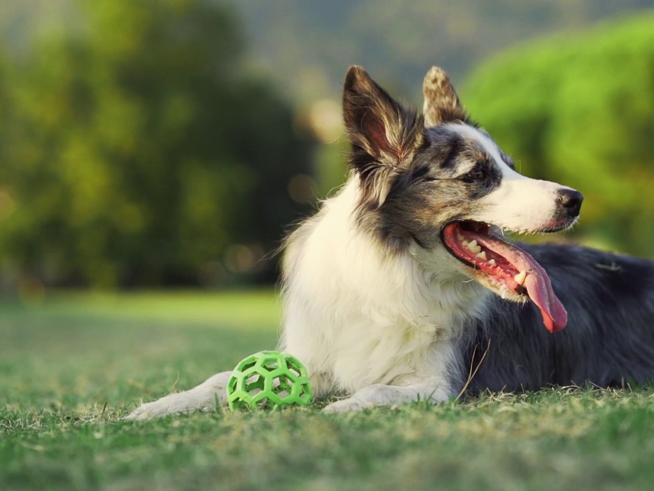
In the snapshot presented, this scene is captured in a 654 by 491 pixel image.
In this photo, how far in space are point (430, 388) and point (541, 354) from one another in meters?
0.98

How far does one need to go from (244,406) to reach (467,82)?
44455 mm

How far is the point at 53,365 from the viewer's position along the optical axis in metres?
9.67

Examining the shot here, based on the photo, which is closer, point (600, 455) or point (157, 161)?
point (600, 455)

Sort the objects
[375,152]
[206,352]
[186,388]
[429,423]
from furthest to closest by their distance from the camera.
1. [206,352]
2. [186,388]
3. [375,152]
4. [429,423]

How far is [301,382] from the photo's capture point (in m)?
4.68

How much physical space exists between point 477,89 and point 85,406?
40977 mm

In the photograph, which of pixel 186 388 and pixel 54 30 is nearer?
pixel 186 388

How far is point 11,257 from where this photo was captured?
3540 cm

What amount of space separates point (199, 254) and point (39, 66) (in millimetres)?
9665

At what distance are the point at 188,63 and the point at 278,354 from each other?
33.3m

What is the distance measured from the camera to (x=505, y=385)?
16.4 feet

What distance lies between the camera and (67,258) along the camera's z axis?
119 feet

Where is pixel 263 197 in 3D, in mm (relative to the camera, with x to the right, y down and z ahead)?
(-2826, -2156, 40961)

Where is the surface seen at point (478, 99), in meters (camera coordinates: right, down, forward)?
(7.30, -7.04, 43.76)

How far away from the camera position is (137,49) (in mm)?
35789

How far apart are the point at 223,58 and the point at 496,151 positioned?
33.8 metres

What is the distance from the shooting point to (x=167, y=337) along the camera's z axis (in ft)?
45.1

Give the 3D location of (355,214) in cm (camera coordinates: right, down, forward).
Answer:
(16, -17, 497)

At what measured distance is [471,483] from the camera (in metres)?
2.60

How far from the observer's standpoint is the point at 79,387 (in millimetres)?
7085

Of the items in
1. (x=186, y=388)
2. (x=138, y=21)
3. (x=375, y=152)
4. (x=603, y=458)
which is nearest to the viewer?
(x=603, y=458)

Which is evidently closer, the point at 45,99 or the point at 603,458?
the point at 603,458
